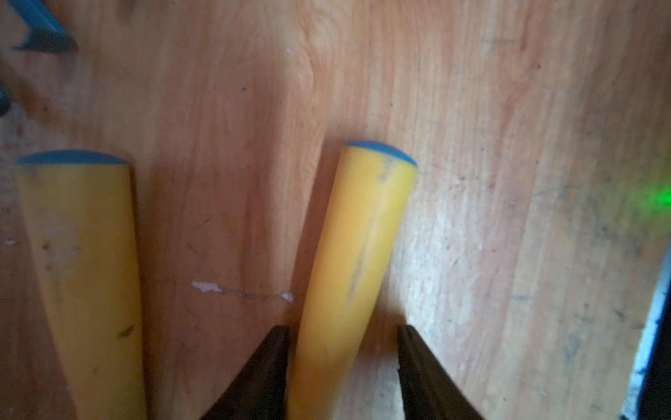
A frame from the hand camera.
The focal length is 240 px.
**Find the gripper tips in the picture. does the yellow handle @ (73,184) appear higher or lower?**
higher

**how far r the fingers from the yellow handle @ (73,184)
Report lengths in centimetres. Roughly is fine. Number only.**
10

